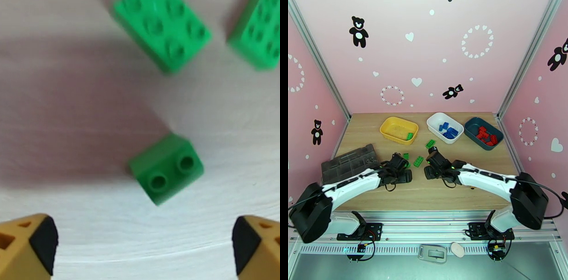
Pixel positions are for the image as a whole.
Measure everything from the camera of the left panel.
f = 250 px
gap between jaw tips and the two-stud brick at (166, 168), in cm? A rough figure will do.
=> 3 cm
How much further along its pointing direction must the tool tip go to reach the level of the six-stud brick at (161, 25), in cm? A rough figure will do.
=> 6 cm
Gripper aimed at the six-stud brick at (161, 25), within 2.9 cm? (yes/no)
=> no
